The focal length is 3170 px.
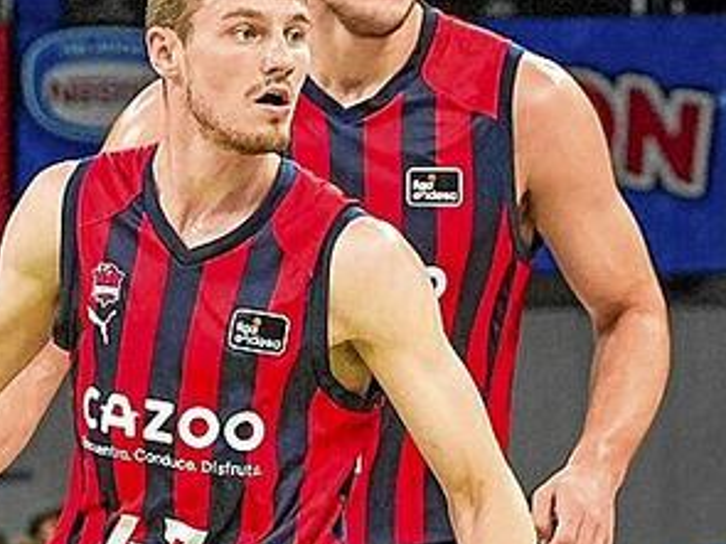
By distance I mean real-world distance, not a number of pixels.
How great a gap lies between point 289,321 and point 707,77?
26.9 feet

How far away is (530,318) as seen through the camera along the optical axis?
44.3ft

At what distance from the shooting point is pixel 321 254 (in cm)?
477

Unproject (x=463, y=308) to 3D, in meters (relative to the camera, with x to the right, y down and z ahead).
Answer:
(0.18, 0.06, 5.57)

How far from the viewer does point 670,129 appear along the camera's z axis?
1286cm

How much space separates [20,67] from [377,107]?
25.7ft

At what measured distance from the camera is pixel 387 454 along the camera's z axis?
213 inches

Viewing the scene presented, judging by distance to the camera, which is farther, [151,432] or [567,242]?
[567,242]

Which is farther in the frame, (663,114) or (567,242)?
(663,114)

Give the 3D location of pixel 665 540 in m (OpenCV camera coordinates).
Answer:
(1.25, 1.11, 13.08)

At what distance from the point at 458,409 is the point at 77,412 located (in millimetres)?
615

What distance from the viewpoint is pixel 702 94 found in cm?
1279

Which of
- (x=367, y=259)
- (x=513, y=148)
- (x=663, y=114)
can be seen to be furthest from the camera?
(x=663, y=114)

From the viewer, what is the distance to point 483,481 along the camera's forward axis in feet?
15.5

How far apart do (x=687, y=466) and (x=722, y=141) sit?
136 centimetres

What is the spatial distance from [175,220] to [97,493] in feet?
1.41

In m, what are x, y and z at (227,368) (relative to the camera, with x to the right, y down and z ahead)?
(-0.20, 0.14, 4.74)

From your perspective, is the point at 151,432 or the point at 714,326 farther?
the point at 714,326

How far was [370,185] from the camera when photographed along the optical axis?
5.57 m

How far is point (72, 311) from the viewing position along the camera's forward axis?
4.92 meters

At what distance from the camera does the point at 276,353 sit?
475 cm

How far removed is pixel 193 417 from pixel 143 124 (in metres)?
0.82

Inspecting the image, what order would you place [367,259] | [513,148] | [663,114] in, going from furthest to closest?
[663,114] > [513,148] > [367,259]
